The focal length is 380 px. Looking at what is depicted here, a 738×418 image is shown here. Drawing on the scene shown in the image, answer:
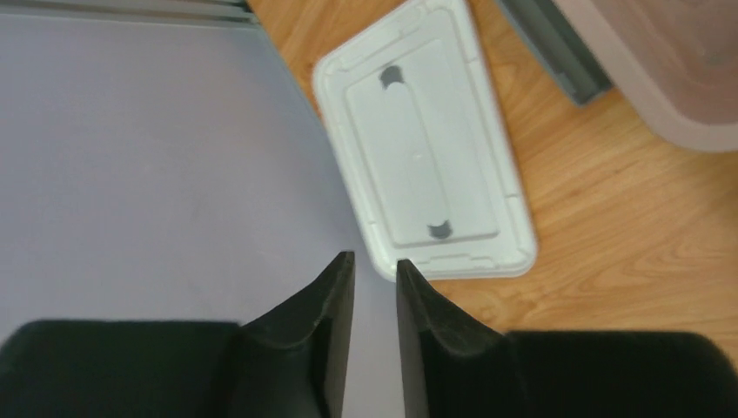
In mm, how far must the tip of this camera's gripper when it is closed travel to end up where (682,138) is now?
150

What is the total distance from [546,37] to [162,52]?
456 mm

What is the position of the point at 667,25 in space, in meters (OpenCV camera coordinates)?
(0.200, -0.128, 0.254)

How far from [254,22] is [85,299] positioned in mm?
439

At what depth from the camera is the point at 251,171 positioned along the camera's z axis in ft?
1.537

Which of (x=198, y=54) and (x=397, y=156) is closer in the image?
(x=397, y=156)

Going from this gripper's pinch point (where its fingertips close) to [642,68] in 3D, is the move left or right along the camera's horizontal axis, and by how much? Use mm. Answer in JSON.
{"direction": "right", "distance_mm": 122}

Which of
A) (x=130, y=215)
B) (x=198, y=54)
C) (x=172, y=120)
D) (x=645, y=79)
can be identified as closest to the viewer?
(x=645, y=79)

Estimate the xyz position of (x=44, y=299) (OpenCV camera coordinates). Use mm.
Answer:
(-267, 70, 300)

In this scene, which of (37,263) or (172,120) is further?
(172,120)

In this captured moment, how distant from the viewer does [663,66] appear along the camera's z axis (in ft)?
0.613

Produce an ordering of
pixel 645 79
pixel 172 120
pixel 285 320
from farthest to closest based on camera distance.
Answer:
pixel 172 120
pixel 645 79
pixel 285 320

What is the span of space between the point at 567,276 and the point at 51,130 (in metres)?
0.519

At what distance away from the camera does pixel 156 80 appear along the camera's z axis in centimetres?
44.3

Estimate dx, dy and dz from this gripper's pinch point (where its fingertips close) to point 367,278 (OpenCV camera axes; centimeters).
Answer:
(-1.0, 6.9, 35.7)

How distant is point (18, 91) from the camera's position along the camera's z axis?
35.3 centimetres

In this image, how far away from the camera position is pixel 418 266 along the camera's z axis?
1.567 feet

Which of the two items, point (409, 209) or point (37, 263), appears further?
point (409, 209)

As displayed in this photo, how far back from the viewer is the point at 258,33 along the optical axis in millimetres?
564

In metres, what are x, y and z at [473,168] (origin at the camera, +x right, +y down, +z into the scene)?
(0.102, -0.046, 0.391)

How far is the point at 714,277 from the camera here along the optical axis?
29.5 centimetres

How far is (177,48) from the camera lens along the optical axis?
1.576 ft

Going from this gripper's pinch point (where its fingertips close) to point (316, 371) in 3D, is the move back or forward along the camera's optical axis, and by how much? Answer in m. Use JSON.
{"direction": "back", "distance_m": 0.068}

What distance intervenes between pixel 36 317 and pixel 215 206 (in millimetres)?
179

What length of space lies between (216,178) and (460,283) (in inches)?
12.38

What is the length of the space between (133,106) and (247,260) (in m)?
0.213

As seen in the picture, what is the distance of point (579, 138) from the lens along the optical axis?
1.061ft
